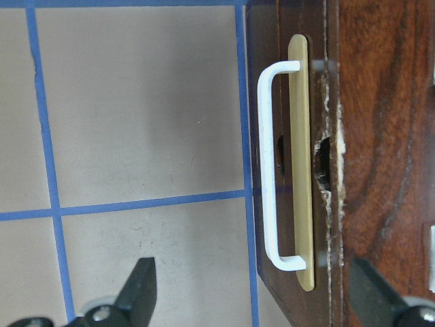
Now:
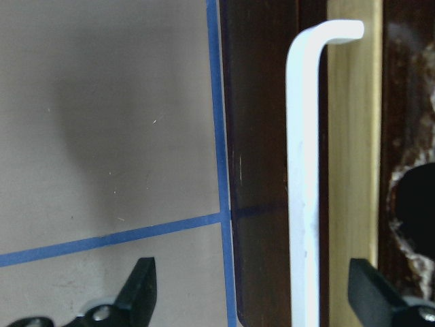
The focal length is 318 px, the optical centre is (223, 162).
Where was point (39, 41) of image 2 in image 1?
[129, 71]
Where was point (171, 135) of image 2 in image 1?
[210, 131]
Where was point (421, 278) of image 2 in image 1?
[326, 203]
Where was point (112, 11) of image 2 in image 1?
[173, 50]
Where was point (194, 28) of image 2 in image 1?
[227, 58]
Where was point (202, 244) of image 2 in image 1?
[230, 211]
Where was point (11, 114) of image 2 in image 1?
[111, 116]
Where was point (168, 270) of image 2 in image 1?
[206, 228]
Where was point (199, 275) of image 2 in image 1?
[228, 235]
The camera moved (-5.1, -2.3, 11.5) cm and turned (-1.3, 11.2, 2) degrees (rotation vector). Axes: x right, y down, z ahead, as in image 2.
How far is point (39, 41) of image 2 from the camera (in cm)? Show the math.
Same point in image 1: (129, 71)
Lens distortion: small
Corrected for the turn = (129, 71) rotated by (1.3, -11.2, -2) degrees = (52, 60)
Shift in y = 60 - 41 = 19 px
Pixels from centre = 60 - 162 = -102 px
Depth = (focal length × move down - pixels from centre × move ahead) / shift = (318 × (-2.3) - (-102) × 11.5) / 19 = (-731.4 - (-1173)) / 19 = 441.6 / 19 = 23.2 cm
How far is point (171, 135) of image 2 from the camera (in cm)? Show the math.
Same point in image 1: (210, 131)
Lens distortion: small
Corrected for the turn = (210, 131) rotated by (1.3, -11.2, -2) degrees = (145, 124)
Shift in x = 145 - 171 = -26 px
Pixels from centre = 145 - 223 = -78 px
Depth = (focal length × move right - pixels from centre × move ahead) / shift = (318 × (-5.1) - (-78) × 11.5) / (-26) = (-1621.8 - (-897)) / (-26) = -724.8 / (-26) = 27.9 cm
